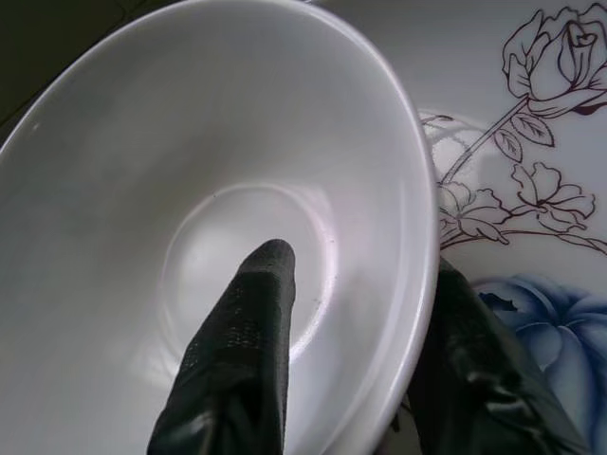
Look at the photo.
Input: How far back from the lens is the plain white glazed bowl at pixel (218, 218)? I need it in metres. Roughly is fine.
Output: roughly 0.15 metres
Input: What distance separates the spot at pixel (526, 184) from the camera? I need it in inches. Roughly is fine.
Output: roughly 4 inches
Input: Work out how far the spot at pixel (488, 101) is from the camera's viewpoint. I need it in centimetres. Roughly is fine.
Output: roughly 12 centimetres
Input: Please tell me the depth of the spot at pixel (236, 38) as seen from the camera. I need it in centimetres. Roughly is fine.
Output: roughly 11 centimetres
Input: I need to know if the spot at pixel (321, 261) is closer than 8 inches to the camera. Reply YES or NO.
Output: YES
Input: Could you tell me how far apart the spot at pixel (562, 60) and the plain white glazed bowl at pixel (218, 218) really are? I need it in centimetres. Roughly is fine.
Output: roughly 12 centimetres
